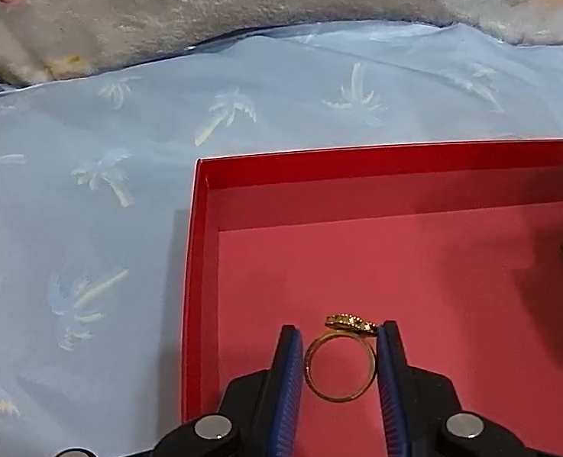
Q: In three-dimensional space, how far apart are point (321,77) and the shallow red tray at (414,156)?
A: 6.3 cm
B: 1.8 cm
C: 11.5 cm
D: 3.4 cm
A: C
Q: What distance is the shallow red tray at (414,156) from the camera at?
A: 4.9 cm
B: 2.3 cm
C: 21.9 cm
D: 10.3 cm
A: C
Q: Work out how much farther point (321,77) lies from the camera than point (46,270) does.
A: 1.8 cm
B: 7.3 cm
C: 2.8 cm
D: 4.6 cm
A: B
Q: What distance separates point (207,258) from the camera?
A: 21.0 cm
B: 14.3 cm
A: A
